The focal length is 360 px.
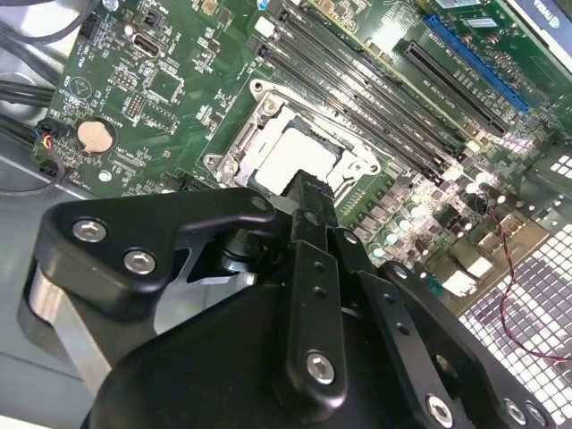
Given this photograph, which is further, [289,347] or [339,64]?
[339,64]

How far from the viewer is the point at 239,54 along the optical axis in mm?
205

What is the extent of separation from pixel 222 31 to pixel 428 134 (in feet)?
0.47

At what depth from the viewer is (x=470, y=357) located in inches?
3.69

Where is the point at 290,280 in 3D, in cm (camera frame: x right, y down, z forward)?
(0.2, 1.7, 8.8)

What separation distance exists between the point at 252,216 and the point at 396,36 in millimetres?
162

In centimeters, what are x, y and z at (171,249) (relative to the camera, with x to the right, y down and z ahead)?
(-2.5, 0.9, 7.9)

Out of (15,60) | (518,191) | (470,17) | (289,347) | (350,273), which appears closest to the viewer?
(289,347)

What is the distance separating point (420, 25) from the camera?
205 millimetres

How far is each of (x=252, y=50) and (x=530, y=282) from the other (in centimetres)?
23.2

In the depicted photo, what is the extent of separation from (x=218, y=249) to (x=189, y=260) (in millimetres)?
13

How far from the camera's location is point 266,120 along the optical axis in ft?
0.72

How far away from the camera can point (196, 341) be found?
2.60 inches

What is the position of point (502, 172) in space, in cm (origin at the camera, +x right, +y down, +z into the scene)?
(15.8, -2.8, 25.5)

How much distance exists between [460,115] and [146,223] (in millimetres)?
221

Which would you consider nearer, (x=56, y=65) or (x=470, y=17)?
(x=470, y=17)

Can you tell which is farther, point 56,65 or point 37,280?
point 56,65

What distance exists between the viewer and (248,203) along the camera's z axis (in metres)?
0.11

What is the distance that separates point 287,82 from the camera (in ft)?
0.70

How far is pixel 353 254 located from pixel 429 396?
0.06m

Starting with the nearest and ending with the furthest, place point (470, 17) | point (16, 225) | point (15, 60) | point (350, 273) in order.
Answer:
1. point (350, 273)
2. point (470, 17)
3. point (16, 225)
4. point (15, 60)

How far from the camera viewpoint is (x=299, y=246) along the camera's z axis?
3.93 inches

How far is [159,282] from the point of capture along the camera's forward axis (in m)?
0.07
